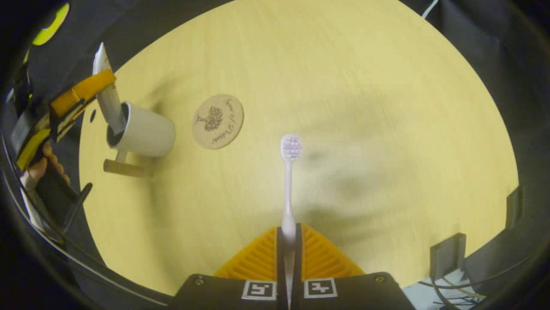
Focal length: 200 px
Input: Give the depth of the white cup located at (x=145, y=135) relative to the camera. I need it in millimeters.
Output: 243 millimeters.
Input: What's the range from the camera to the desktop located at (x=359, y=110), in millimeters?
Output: 236 millimeters.
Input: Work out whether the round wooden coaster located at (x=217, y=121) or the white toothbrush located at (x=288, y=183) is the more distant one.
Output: The round wooden coaster.
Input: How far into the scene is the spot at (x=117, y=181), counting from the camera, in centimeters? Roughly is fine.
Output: 33 centimeters.
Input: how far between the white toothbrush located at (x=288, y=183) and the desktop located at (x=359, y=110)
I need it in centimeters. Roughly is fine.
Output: 16 centimeters.
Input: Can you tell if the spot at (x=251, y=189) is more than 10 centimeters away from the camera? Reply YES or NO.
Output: YES.
